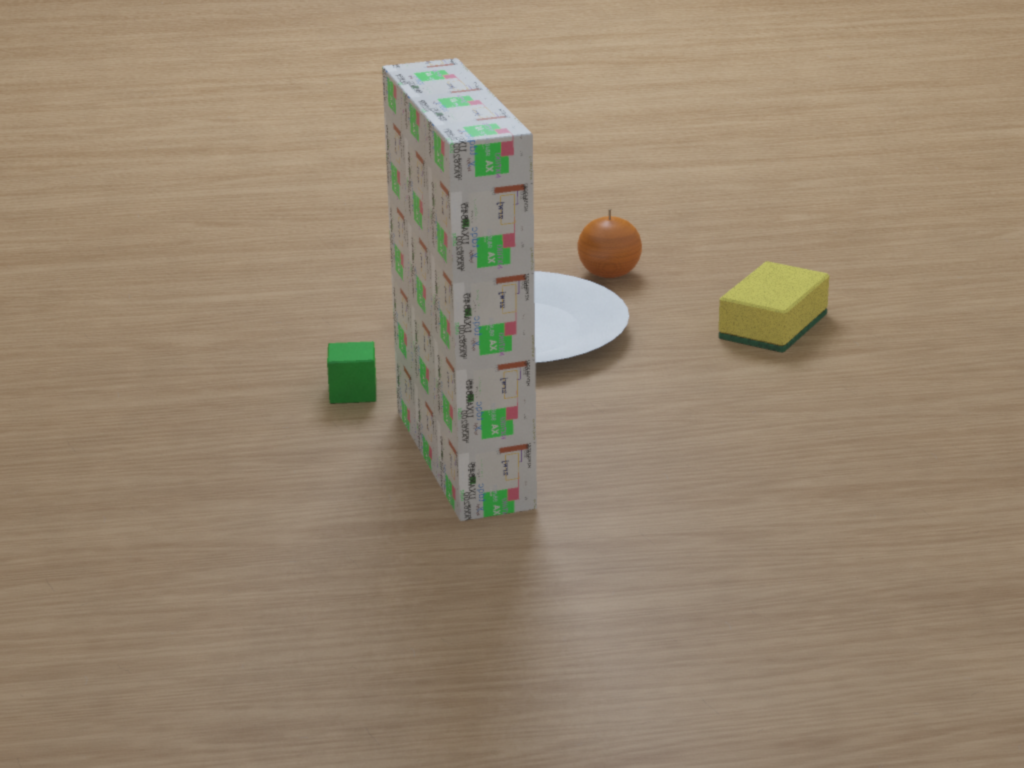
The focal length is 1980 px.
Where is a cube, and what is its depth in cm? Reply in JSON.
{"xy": [351, 372], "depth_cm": 164.5}
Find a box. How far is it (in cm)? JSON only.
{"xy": [463, 283], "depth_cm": 139.4}
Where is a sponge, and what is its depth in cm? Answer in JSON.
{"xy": [773, 306], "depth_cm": 172.6}
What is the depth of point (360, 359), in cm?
164.3
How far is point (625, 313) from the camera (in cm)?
177.6
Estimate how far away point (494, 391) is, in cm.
143.8
